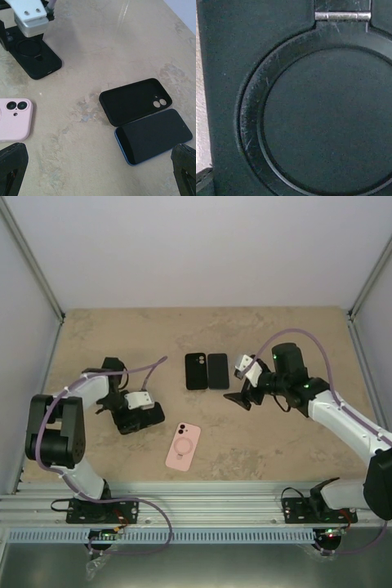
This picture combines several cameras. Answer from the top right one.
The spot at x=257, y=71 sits eight centimetres from the camera.
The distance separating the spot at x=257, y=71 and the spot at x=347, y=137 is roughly three centimetres.
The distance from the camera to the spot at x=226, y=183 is nine centimetres.
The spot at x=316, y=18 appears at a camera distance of seven centimetres.
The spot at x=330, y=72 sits eight centimetres from the camera.
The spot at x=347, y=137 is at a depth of eight centimetres.
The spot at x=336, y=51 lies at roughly eight centimetres from the camera.
